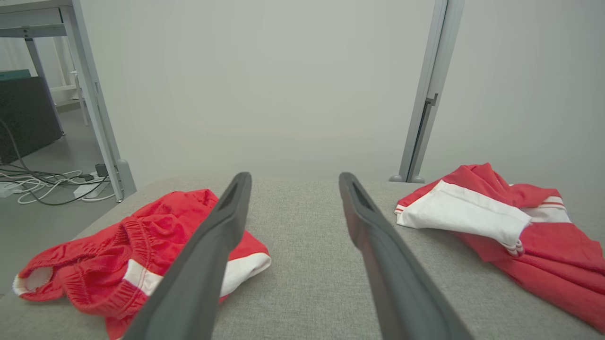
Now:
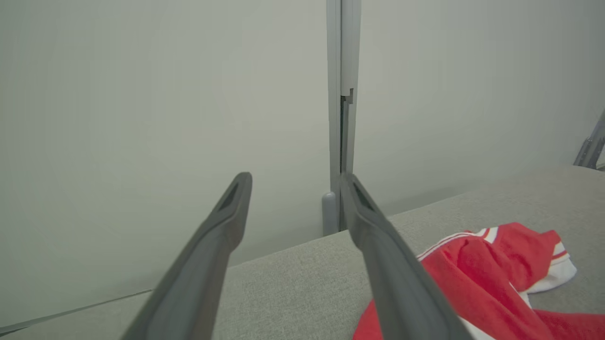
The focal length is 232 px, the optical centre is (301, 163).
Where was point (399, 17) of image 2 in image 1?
[488, 45]
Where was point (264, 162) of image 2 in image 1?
[354, 135]
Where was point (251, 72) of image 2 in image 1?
[365, 68]
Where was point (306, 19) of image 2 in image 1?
[413, 38]
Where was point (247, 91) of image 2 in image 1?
[358, 81]
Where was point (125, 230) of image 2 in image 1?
[251, 157]
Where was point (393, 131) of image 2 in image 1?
[465, 136]
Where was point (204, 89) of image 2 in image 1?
[331, 74]
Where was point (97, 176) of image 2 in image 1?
[250, 117]
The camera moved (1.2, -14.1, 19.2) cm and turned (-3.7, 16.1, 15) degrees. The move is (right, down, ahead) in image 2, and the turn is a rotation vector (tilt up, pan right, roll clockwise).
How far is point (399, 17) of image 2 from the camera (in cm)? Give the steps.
In image 1: (488, 45)
Lens distortion: too large to triangulate
Estimated depth ≈ 44.8 cm
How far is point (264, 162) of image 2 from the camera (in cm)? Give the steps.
In image 1: (354, 135)
Lens distortion: small
With the camera's turn undone = (354, 135) rotated by (3.7, -16.1, -15) degrees = (278, 116)
Disparity in y = 116 - 162 = -46 px
Pixels from centre = 116 - 163 = -47 px
Depth = (focal length * move down - pixels from centre * move ahead) / disparity = (232 * (-14.1) - (-47) * 19.2) / (-46) = (-3271.2 - (-902.4)) / (-46) = -2368.8 / (-46) = 51.5 cm
